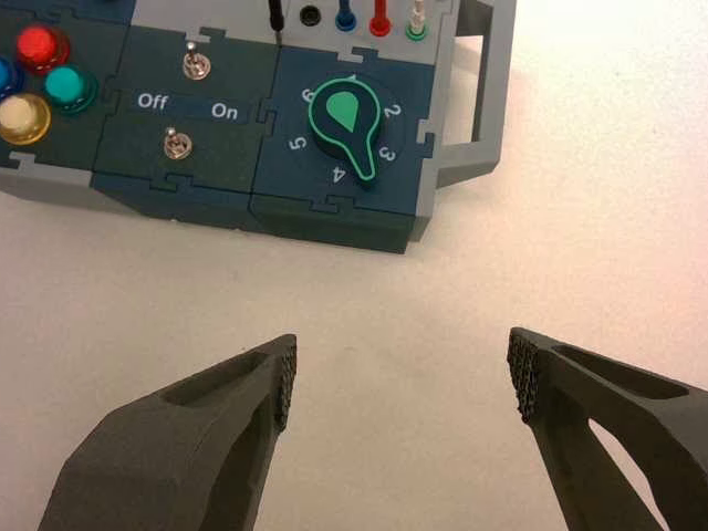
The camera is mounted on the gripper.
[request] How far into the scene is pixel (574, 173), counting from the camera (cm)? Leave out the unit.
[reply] 35.5
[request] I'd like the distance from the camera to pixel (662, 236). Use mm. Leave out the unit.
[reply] 344
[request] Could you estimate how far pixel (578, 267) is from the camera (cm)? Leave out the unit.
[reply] 34.4
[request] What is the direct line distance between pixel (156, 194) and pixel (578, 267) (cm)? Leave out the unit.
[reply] 29.5
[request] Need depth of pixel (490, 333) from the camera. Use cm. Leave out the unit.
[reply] 34.1
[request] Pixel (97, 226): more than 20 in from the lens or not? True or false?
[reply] false
